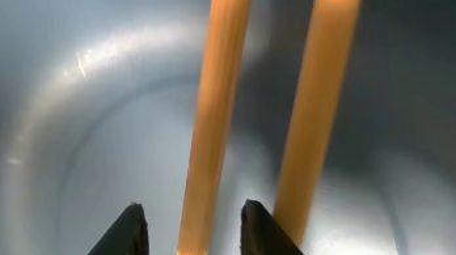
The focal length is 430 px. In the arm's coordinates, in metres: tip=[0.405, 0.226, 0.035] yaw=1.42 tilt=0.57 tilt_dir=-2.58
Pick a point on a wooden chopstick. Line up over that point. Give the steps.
Wooden chopstick: at (336, 20)
Going straight down, the gripper lands at: (197, 228)
Offset right in the image ≈ 0.032 m
Offset up in the image ≈ 0.046 m
Image right, in the arm's axes = (cos(yaw), sin(yaw)) = (cos(1.42), sin(1.42)) = (0.150, 0.989)
Image up, in the arm's axes = (-sin(yaw), cos(yaw)) = (-0.989, 0.150)
Move = offset right * image right + offset up * image up = 0.032 * (0.150, 0.989) + 0.046 * (-0.989, 0.150) = (-0.041, 0.039) m
Goal = tip + move = (0.405, 0.226) + (-0.041, 0.039) = (0.364, 0.265) m
Length of the move = sqrt((-0.041)^2 + 0.039^2) = 0.057 m
Lined up before the move (within 0.02 m)? 0.057 >= 0.02, so no
